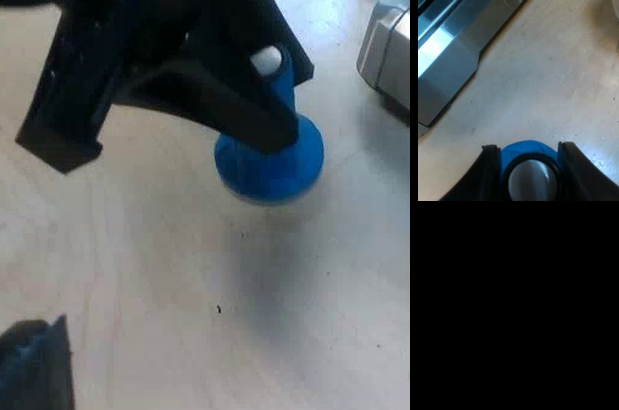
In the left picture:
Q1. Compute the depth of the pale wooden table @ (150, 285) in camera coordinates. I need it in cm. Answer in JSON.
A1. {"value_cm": 35.6}

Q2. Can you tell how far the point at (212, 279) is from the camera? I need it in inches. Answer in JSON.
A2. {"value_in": 13.9}

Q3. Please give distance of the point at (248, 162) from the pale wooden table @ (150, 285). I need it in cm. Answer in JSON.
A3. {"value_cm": 7.6}

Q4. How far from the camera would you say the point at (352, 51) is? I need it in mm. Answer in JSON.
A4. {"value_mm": 433}

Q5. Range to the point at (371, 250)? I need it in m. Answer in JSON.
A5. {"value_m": 0.349}

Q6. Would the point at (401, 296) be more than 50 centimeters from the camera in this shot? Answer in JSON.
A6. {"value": false}

